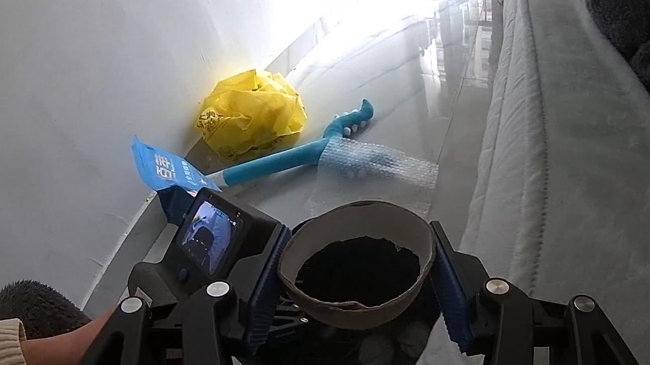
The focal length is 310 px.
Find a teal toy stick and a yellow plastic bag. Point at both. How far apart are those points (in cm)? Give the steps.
Teal toy stick: pixel (345, 125), depth ≈ 87.9 cm
Yellow plastic bag: pixel (250, 110), depth ≈ 85.9 cm
Gap in the image plane ≈ 28.2 cm
Depth gap = 87.9 − 85.9 = 2.0 cm
Straight-line distance = √(gap in the image plane² + depth gap²) = √(28.2² + 2.0²) = 28.3 cm
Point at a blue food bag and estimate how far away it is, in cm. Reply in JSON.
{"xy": [161, 168], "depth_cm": 54.3}
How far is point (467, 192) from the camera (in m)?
0.672
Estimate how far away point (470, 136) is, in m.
0.783
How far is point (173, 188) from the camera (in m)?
0.508
